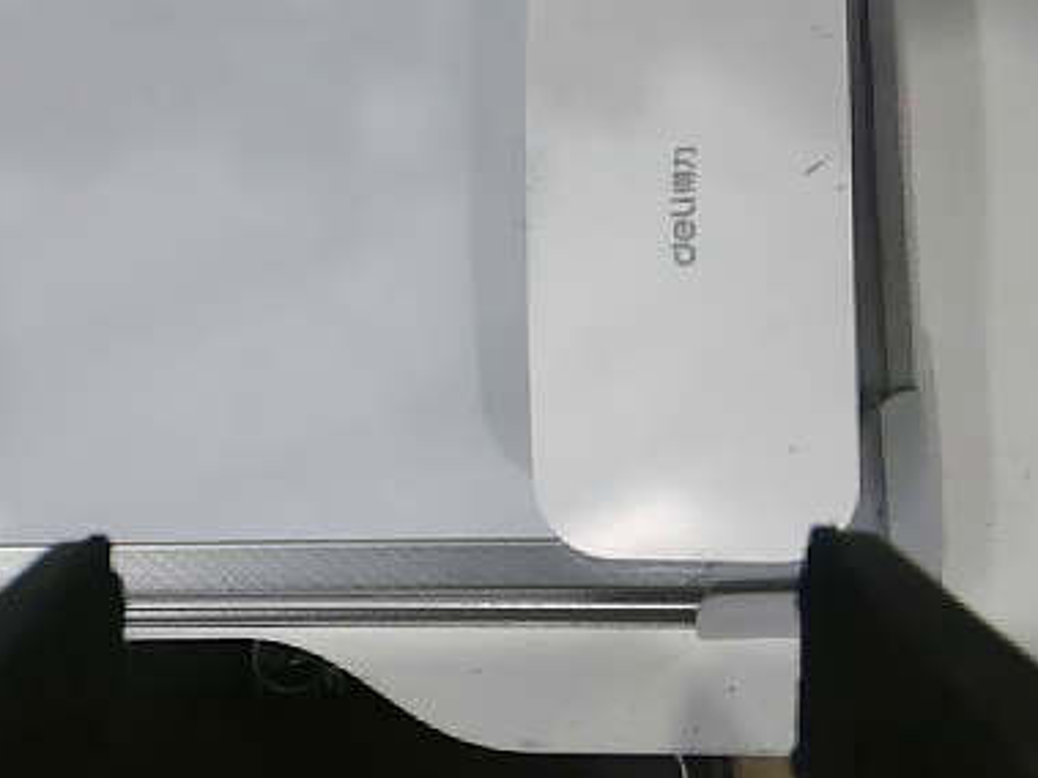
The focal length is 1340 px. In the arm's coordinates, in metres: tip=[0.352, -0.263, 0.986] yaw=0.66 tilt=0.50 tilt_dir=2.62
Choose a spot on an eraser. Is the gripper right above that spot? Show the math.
Eraser: pixel (694, 228)
Going straight down, the gripper lands at: (589, 498)
Error right in the picture ≈ 0.021 m
Error up in the picture ≈ 0.052 m
Picture right, in the arm's axes = (cos(yaw), sin(yaw)) = (cos(0.66), sin(0.66)) = (0.790, 0.613)
Picture up, in the arm's axes = (-sin(yaw), cos(yaw)) = (-0.613, 0.790)
Move = error right × picture right + error up × picture up = 0.021 × (0.790, 0.613) + 0.052 × (-0.613, 0.790) = (-0.015, 0.054) m
New position = tip + move = (0.352, -0.263) + (-0.015, 0.054) = (0.337, -0.209) m
Length of the move = √((-0.015)² + 0.054²) = 0.056 m
Lined up (within 0.02 m)? 0.056 ≥ 0.02, so no
